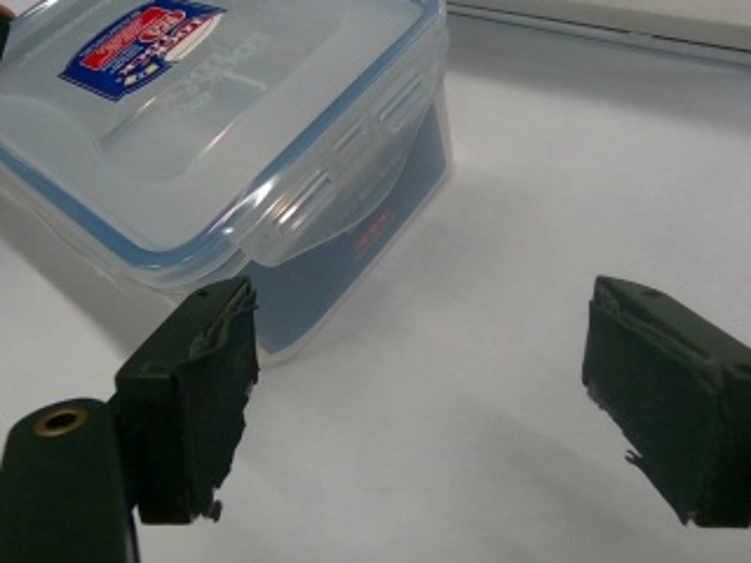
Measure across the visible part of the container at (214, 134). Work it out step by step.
Physical span ≈ 15.0 cm
Opposite edges: (5, 179), (442, 179)
Span in the image = 442 − 5 = 437 px
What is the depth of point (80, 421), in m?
0.065
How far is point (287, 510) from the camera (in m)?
0.152
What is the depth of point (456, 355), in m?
0.166
